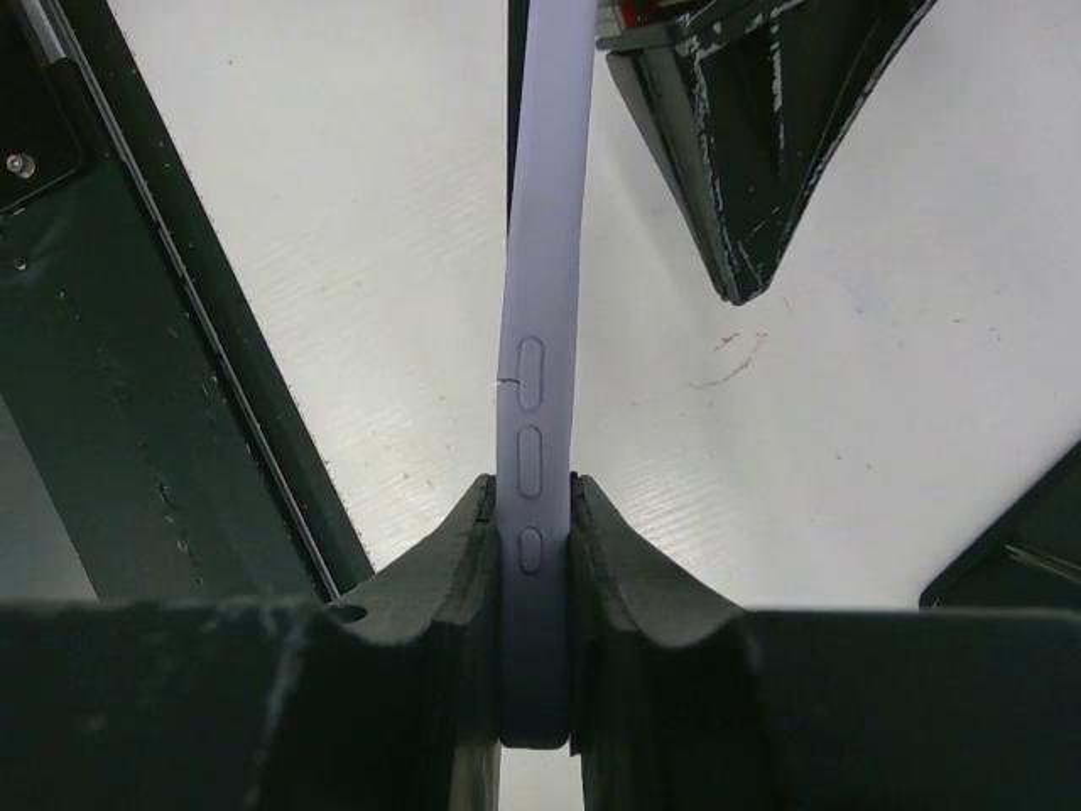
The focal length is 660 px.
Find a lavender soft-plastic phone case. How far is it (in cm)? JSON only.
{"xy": [544, 254], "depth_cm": 10.9}
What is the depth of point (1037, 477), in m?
0.339
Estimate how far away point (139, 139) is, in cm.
37.6
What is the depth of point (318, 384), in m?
0.370
